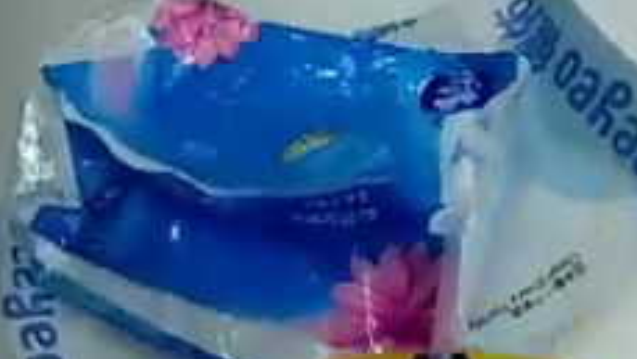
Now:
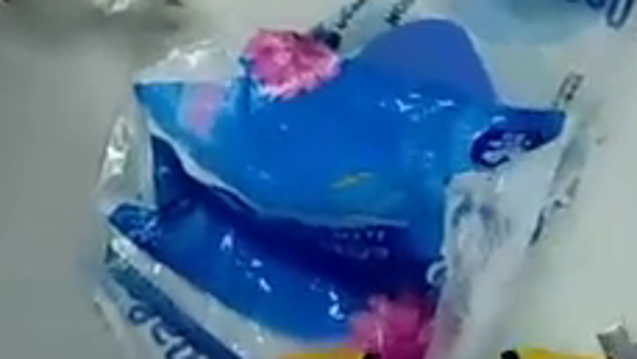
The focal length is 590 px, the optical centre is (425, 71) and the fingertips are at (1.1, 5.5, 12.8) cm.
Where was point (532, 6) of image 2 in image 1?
[574, 138]
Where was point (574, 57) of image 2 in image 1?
[591, 231]
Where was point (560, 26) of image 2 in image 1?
[596, 179]
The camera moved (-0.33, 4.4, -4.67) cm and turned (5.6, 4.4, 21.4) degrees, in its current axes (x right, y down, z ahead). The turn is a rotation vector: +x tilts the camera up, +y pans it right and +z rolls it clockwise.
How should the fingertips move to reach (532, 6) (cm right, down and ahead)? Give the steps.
In image 1: (574, 138)
Lens distortion: small
With the camera's turn undone = (574, 138) rotated by (-5.6, -4.4, -21.4) degrees = (554, 143)
Disparity in y = 143 - 6 = 137 px
Pixels from centre = 143 - 71 = 72 px
Depth = (focal length × move down - pixels from centre × move ahead) / disparity = (590 × 4.4 - 72 × (-4.67)) / 137 = (2596 - (-336.24)) / 137 = 2932.24 / 137 = 21.4 cm
Right of the camera = (x - centre x) × depth / focal length = (532 - 425) × 21.4 / 590 = 3.9 cm
Down from the camera = (y - centre y) × depth / focal length = (6 - 71) × 21.4 / 590 = -2.4 cm
From the fingertips = (right, down, depth) - fingertips = (3.9, -2.4, 21.4) - (1.1, 5.5, 12.8) = (2.8, -7.9, 8.6) cm
Between the fingers? no
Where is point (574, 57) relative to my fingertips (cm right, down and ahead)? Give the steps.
In image 1: (591, 231)
Lens distortion: small
With the camera's turn undone = (591, 231) rotated by (-5.6, -4.4, -21.4) degrees = (605, 225)
Disparity in y = 225 - 57 = 168 px
Pixels from centre = 225 - 71 = 154 px
Depth = (focal length × move down - pixels from centre × move ahead) / disparity = (590 × 4.4 - 154 × (-4.67)) / 168 = (2596 - (-719.18)) / 168 = 3315.18 / 168 = 19.7 cm
Right of the camera = (x - centre x) × depth / focal length = (574 - 425) × 19.7 / 590 = 5.0 cm
Down from the camera = (y - centre y) × depth / focal length = (57 - 71) × 19.7 / 590 = -0.5 cm
From the fingertips = (right, down, depth) - fingertips = (5.0, -0.5, 19.7) - (1.1, 5.5, 12.8) = (3.9, -6.0, 6.9) cm
Between the fingers? no
